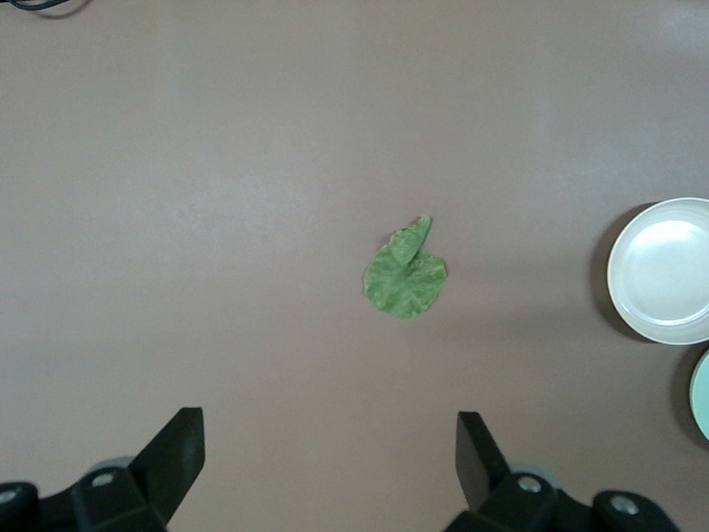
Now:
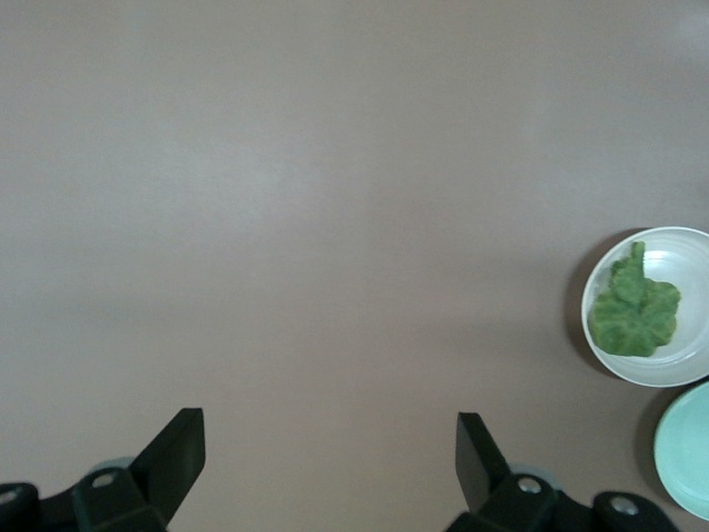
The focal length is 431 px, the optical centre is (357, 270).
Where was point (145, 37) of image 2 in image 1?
[182, 85]
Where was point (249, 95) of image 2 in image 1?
[282, 126]
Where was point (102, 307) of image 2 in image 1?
[165, 336]
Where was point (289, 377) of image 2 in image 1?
[346, 379]
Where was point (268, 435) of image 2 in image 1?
[332, 436]
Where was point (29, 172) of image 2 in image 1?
[86, 220]
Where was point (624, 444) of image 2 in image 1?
[663, 403]
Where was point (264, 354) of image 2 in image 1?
[320, 360]
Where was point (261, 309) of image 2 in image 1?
[314, 320]
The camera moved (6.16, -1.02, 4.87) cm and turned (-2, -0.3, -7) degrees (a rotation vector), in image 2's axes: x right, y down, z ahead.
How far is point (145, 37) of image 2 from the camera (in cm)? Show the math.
Same point in image 1: (182, 85)
Lens distortion: small
Corrected for the turn = (182, 85) rotated by (2, 0.3, 7) degrees = (207, 47)
Shift in x = 207 - 145 = 62 px
Pixels from centre = 207 - 357 = -150 px
Depth = (focal length * move right - pixels from centre * move ahead) / shift = (431 * 6.16 - (-150) * 4.87) / 62 = (2654.96 - (-730.5)) / 62 = 3385.46 / 62 = 54.6 cm
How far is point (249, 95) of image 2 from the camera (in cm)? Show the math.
Same point in image 1: (282, 126)
Lens distortion: small
Corrected for the turn = (282, 126) rotated by (2, 0.3, 7) degrees = (303, 101)
Shift in x = 303 - 249 = 54 px
Pixels from centre = 303 - 357 = -54 px
Depth = (focal length * move right - pixels from centre * move ahead) / shift = (431 * 6.16 - (-54) * 4.87) / 54 = (2654.96 - (-262.98)) / 54 = 2917.94 / 54 = 54.0 cm
